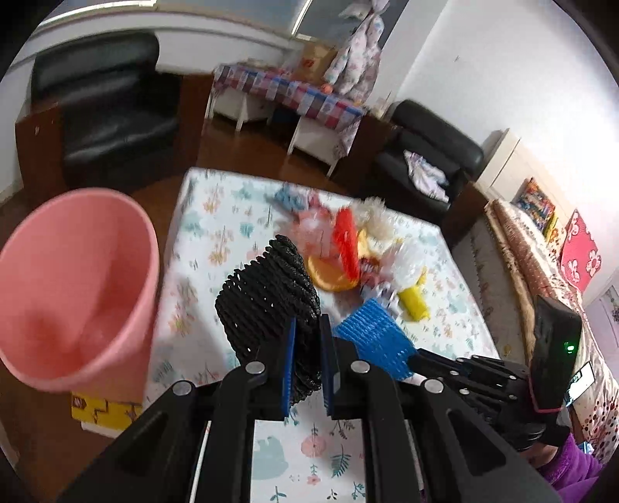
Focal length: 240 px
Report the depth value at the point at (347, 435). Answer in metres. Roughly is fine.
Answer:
Around 0.17 metres.
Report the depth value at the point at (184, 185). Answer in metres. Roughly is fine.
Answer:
Around 0.30 metres.
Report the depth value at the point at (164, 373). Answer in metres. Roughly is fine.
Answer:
Around 0.15 metres.
